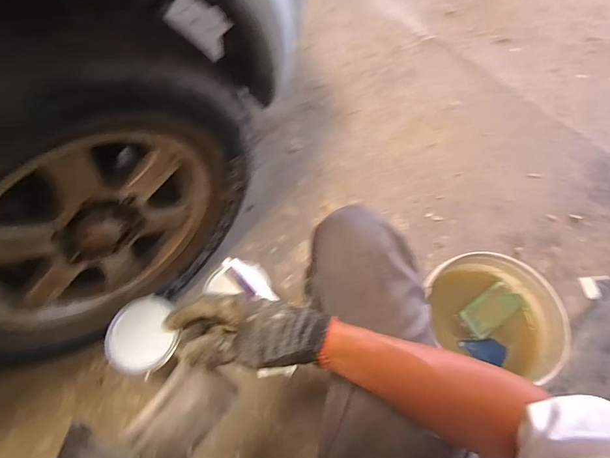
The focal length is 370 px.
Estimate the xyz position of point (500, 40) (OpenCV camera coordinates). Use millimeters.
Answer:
(753, -727, 1445)

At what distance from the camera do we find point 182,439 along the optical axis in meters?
0.348

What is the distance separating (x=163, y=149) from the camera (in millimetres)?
615

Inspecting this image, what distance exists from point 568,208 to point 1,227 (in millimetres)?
1292

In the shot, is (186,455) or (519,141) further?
(519,141)

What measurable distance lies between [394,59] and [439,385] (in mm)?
1255

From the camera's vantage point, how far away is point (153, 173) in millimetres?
638

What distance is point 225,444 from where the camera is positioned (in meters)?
0.727

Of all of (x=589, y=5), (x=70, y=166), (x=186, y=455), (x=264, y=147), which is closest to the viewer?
(x=186, y=455)

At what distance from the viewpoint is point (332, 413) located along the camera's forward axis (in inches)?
17.27

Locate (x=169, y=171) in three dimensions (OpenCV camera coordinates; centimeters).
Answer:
(-23.9, -10.2, 65.9)

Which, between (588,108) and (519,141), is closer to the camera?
(519,141)

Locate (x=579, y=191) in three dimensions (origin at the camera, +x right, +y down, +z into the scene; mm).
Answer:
(800, -110, 1091)

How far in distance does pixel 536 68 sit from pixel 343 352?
1574 mm

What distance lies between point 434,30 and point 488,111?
54.1cm

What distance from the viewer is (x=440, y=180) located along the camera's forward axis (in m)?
1.116

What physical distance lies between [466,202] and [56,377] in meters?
1.082

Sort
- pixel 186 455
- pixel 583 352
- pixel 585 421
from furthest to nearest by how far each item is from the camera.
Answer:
pixel 583 352 → pixel 186 455 → pixel 585 421

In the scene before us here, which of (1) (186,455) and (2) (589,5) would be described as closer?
(1) (186,455)

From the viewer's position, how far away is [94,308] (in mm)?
726

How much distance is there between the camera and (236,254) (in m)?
0.967

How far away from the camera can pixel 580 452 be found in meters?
0.262

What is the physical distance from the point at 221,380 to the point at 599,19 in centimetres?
205.5
